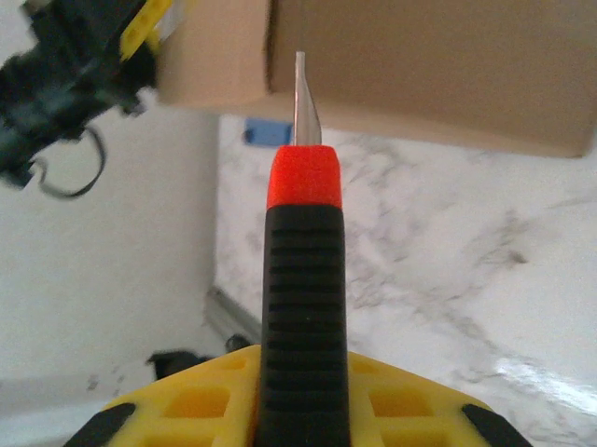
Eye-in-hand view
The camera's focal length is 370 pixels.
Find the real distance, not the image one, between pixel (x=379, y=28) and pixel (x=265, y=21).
around 37 mm

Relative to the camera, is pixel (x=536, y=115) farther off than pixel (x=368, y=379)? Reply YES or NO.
YES

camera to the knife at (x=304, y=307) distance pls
around 59 mm

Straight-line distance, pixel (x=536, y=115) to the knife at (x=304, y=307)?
around 148 mm

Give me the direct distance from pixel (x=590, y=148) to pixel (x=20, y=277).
around 774 mm

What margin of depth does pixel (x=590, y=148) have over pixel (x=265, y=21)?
around 70 mm

